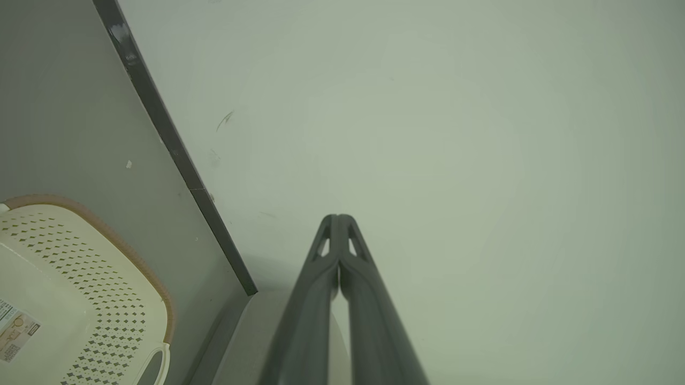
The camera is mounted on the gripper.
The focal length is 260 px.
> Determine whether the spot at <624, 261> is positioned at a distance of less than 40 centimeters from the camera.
no
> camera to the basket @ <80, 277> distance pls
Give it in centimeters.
35.3 centimeters
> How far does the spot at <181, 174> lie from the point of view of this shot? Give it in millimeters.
621 millimeters
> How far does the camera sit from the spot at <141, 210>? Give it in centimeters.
51.3 centimeters
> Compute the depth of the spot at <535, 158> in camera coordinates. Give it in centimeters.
49.4 centimeters
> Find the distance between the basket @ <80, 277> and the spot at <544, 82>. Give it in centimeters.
77.9 centimeters
